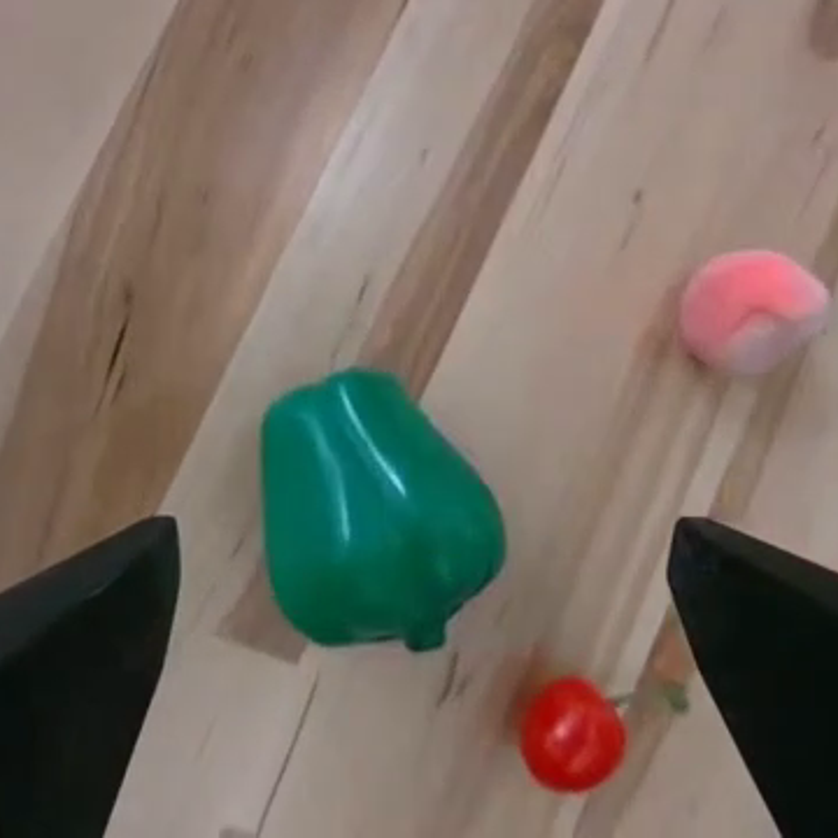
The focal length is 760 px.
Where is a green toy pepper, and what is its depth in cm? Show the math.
Location: (385, 545)
Edge pixels: (378, 372), (387, 640)
Size in pixels = sqrt((387 - 378)^2 + (640 - 372)^2) = 268 px
Real size: about 5.3 cm
Distance = focal length * real size / size in pixels = 760 * 5.3 / 268 = 15.0 cm
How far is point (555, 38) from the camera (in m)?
0.187
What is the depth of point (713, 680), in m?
0.097
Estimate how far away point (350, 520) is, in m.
0.142
